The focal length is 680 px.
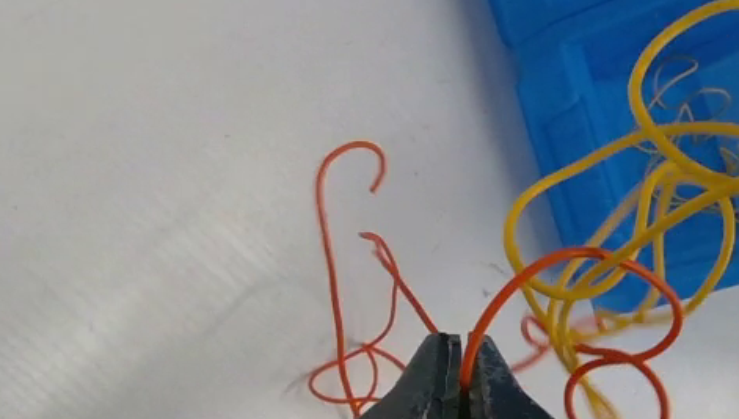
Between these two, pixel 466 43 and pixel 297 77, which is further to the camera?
pixel 466 43

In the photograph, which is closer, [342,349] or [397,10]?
[342,349]

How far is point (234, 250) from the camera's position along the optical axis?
0.910 ft

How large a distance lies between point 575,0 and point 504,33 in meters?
0.053

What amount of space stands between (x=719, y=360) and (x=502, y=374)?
1.293 feet

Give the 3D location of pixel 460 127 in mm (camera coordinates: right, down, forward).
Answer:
(48, -42, 358)

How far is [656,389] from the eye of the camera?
15.22 inches

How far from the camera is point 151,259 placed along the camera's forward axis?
0.854ft

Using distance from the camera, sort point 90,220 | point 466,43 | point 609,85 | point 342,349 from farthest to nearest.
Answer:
1. point 609,85
2. point 466,43
3. point 342,349
4. point 90,220

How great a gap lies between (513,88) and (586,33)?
6.2 centimetres

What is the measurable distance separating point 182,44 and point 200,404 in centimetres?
14.0

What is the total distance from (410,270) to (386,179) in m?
0.044

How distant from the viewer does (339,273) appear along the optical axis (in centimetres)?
29.8

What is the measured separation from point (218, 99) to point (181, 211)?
0.164 feet

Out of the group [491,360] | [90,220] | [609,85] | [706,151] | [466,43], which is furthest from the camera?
[706,151]

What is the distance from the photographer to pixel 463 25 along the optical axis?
377 millimetres

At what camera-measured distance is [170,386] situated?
25.2 cm

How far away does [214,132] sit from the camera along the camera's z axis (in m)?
0.286

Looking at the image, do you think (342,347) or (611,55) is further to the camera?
(611,55)

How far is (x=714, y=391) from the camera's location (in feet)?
1.381

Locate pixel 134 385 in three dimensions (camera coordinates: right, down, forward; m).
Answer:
(-0.081, 0.061, 0.246)

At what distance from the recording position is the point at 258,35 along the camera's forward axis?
308 mm

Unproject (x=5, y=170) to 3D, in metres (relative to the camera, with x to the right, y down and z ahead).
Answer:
(-0.118, -0.012, 0.245)
